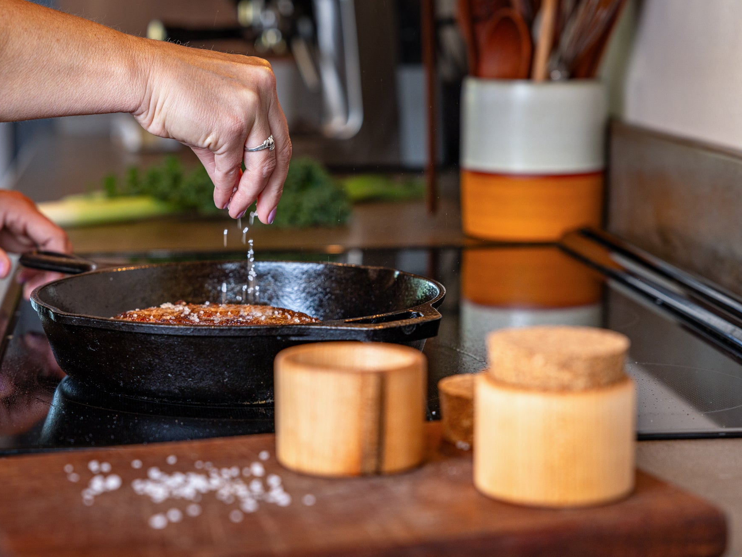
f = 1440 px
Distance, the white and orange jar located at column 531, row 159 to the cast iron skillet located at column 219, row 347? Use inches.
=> About 27in
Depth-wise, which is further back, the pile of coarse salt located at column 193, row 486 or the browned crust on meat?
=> The browned crust on meat
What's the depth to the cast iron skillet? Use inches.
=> About 34in
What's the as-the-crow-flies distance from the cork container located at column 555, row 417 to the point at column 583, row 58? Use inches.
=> About 33in
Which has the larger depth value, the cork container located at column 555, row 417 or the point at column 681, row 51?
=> The point at column 681, row 51
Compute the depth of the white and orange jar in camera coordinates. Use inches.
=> About 58in
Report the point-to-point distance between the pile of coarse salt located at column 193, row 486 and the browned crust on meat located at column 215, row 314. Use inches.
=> About 10in
